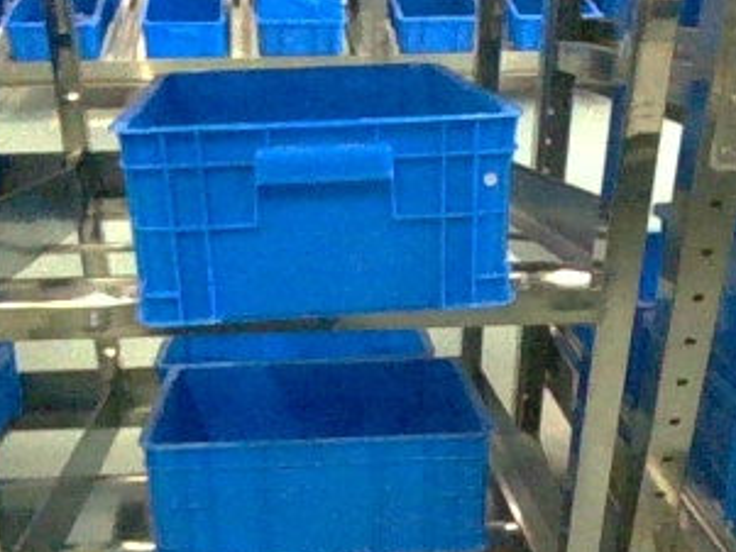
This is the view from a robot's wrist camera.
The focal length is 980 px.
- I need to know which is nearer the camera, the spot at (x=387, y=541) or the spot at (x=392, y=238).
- The spot at (x=392, y=238)
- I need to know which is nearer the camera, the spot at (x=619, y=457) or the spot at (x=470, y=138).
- The spot at (x=470, y=138)
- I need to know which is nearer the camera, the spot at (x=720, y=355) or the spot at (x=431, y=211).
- The spot at (x=431, y=211)
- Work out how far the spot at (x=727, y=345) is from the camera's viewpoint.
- 44.3 inches
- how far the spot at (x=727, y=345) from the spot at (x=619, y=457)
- 7.1 inches
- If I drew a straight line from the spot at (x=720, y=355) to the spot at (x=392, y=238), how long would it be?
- 20.7 inches
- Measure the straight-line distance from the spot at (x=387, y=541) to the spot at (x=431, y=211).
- 21.8 inches
